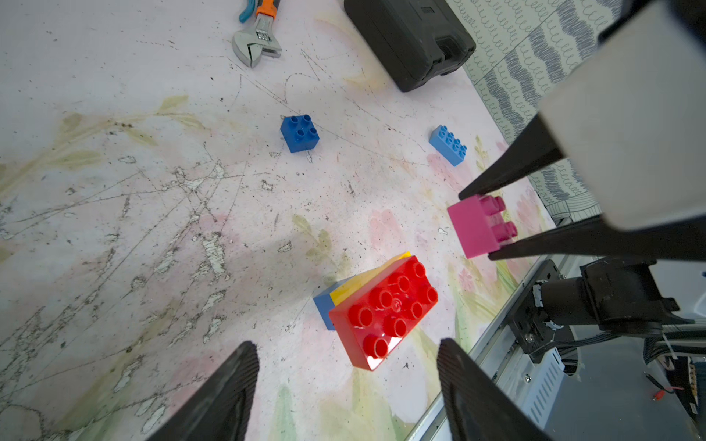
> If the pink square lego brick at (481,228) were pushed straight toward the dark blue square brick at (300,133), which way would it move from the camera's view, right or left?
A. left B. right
A
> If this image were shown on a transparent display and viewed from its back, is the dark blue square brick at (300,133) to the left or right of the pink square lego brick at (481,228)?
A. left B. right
B
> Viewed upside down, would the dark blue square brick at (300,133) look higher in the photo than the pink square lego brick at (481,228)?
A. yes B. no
B
